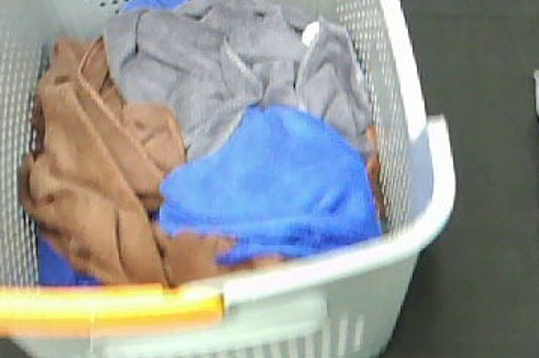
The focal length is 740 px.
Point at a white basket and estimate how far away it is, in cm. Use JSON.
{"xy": [304, 321], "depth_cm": 39.2}
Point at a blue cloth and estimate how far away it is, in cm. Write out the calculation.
Location: (285, 188)
Edges: (162, 206), (364, 163)
Apparent size = √((364 − 162)² + (206 − 163)²) = 207 px
True size ≈ 14.6 cm
Distance from the camera = focal length × true size / apparent size = 740 × 14.6 / 207 = 52.2 cm
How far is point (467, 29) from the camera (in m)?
0.658
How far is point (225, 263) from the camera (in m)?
0.465
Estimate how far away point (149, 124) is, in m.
0.541
